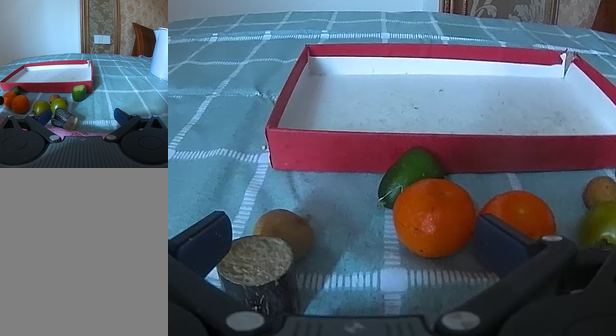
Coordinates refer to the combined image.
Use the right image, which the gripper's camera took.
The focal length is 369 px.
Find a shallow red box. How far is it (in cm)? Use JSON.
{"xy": [463, 152], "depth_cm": 23.6}
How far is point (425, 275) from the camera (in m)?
0.17
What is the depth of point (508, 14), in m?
0.93
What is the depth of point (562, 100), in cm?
34.8
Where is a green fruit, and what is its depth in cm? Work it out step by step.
Pixel: (412, 170)
Edges: (377, 192), (436, 158)
Size in pixels = sqrt((436 - 377)^2 + (192 - 158)^2) = 68 px
Physical size: about 4.0 cm
Depth = focal length * physical size / size in pixels = 369 * 4.0 / 68 = 21.7 cm
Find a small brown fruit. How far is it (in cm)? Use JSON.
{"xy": [602, 192], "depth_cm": 19.7}
